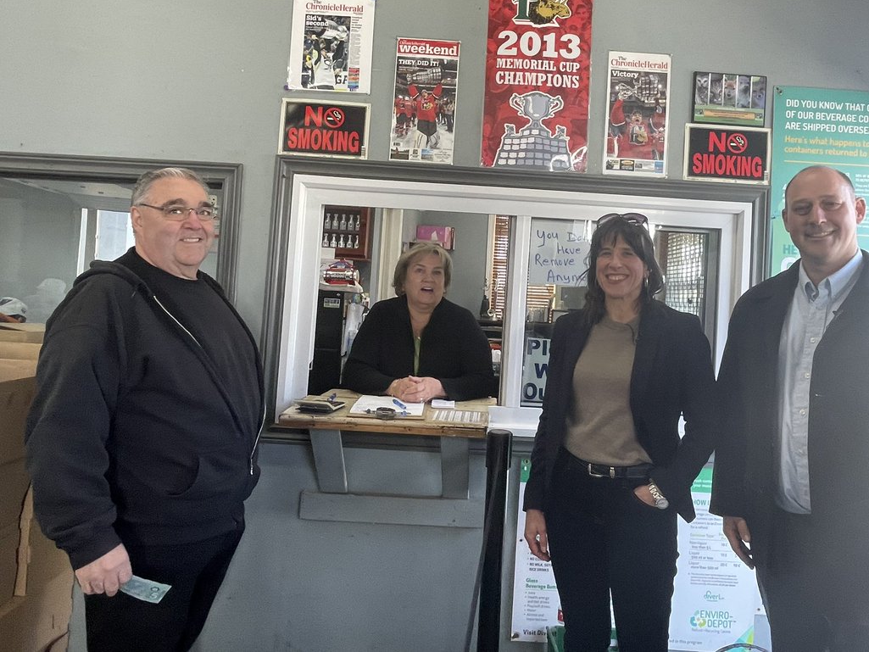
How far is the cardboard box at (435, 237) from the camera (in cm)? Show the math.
Edge pixels: (416, 235), (454, 238)
True span ≈ 14.6 cm
Span in the image = sqrt((454 - 416)^2 + (238 - 235)^2) = 38 px
Focal length ≈ 700 px
Distance from the camera = focal length * true span / span in the image = 700 * 14.6 / 38 = 268.9 cm
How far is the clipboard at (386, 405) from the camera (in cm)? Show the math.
Edge pixels: (350, 407), (424, 411)
True span ≈ 25.7 cm
Span in the image = sqrt((424 - 350)^2 + (411 - 407)^2) = 74 px
Distance from the camera = focal length * true span / span in the image = 700 * 25.7 / 74 = 243.1 cm
